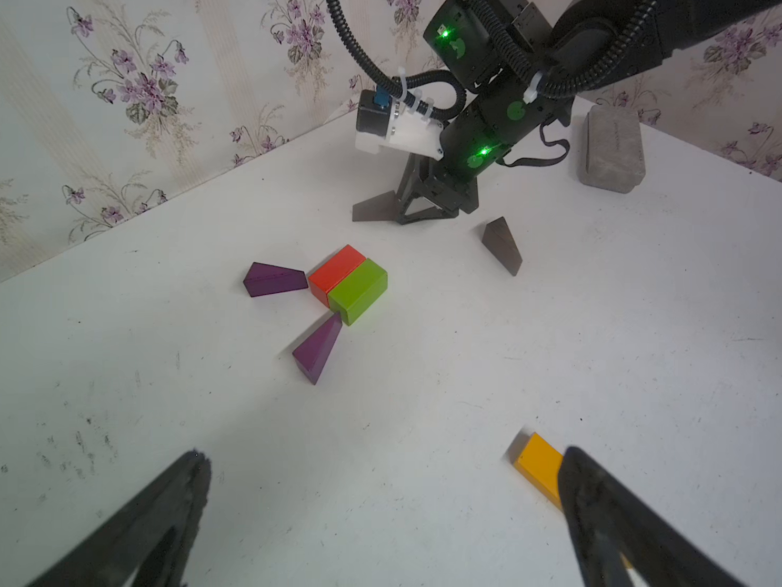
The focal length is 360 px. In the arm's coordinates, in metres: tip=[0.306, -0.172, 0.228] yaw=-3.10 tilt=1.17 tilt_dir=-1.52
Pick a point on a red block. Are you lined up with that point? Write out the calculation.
Red block: at (348, 259)
Going straight down, the gripper lands at: (393, 542)
Error right in the picture ~ -0.043 m
Error up in the picture ~ 0.229 m
Picture right, in the arm's axes = (cos(yaw), sin(yaw)) = (cos(-3.10), sin(-3.10)) = (-0.999, -0.042)
Picture up, in the arm's axes = (-sin(yaw), cos(yaw)) = (0.042, -0.999)
Move = error right * picture right + error up * picture up = -0.043 * (-0.999, -0.042) + 0.229 * (0.042, -0.999) = (0.053, -0.227) m
Goal = tip + move = (0.306, -0.172) + (0.053, -0.227) = (0.359, -0.399) m
Length of the move = sqrt(0.053**2 + (-0.227)**2) = 0.233 m
Lined up (within 0.02 m)? 0.233 >= 0.02, so no
